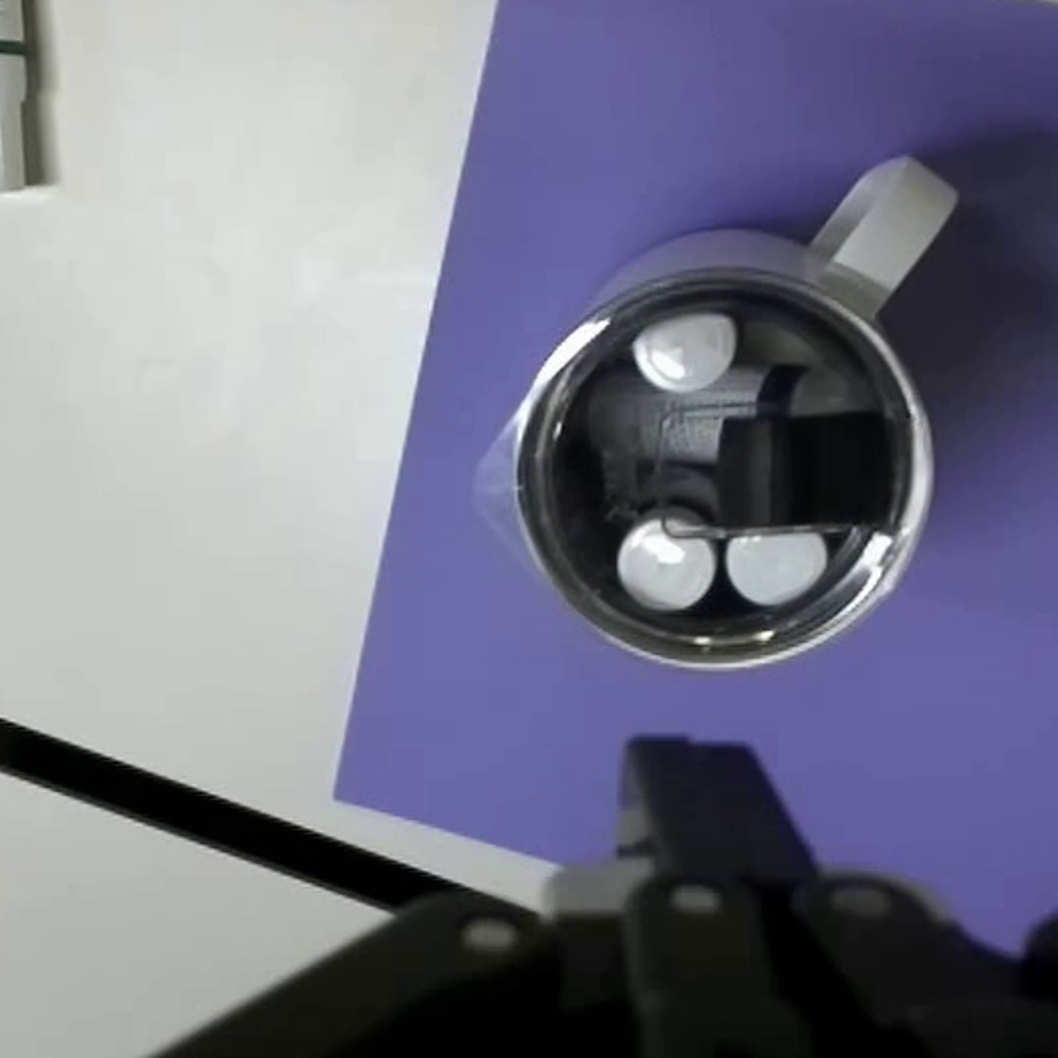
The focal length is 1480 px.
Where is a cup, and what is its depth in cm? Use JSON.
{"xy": [776, 472], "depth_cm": 30.7}
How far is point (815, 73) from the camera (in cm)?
36.3
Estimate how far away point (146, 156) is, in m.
0.405
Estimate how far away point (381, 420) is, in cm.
41.9
